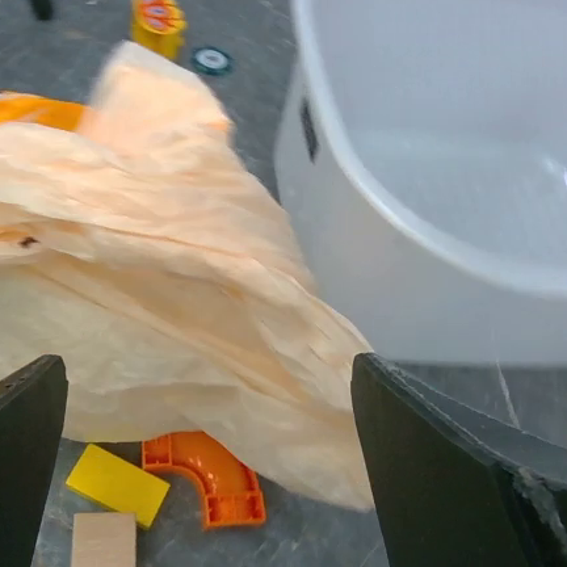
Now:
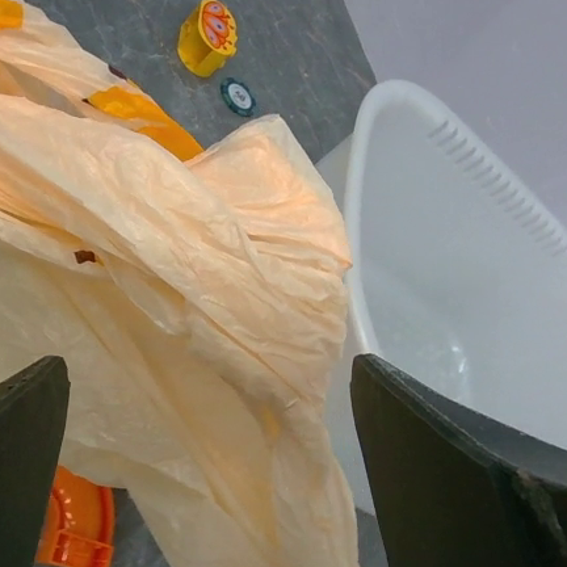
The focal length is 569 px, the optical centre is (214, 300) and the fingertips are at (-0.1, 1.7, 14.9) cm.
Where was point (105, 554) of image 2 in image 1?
[259, 500]
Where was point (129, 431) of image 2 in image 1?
[145, 362]
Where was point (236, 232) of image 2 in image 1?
[93, 150]
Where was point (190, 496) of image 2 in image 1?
[226, 393]
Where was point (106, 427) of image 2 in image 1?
[126, 367]
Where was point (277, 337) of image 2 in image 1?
[173, 214]
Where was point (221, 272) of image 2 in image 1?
[95, 187]
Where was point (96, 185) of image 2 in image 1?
out of view
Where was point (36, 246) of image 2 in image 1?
out of view
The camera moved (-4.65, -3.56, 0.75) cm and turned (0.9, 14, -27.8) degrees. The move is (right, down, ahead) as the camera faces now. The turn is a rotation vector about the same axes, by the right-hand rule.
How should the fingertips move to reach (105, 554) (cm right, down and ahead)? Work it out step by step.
Same point in image 1: (259, 500)
Lens distortion: small
With the camera's turn undone = (259, 500) rotated by (-0.9, -14, 27.8) degrees = (19, 480)
Shift in x = 19 - 105 = -86 px
Pixels from centre = 19 - 214 = -195 px
Depth = (focal length * move right - pixels from centre * move ahead) / shift = (569 * (-4.65) - (-195) * 0.75) / (-86) = (-2645.85 - (-146.25)) / (-86) = -2499.6 / (-86) = 29.1 cm
Right of the camera = (x - centre x) * depth / focal length = (105 - 214) * 29.1 / 569 = -5.6 cm
Down from the camera = (y - centre y) * depth / focal length = (554 - 300) * 29.1 / 569 = 13.0 cm
Offset = (right, down, depth) - fingertips = (-5.6, 13.0, 29.1) - (-0.1, 1.7, 14.9) = (-5.5, 11.3, 14.2) cm
Would closing now pinch that exact spot? no
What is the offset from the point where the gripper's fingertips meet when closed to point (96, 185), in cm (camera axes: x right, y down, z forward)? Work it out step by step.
Same point in image 1: out of view, so can't triangulate
Depth by eye ~ 13.6 cm
Right of the camera = (x - centre x) * depth / focal length = (96 - 214) * 13.6 / 569 = -2.8 cm
Down from the camera = (y - centre y) * depth / focal length = (185 - 300) * 13.6 / 569 = -2.7 cm
Offset = (right, down, depth) - fingertips = (-2.8, -2.7, 13.6) - (-0.1, 1.7, 14.9) = (-2.7, -4.4, -1.3) cm
Would closing now pinch that exact spot? no
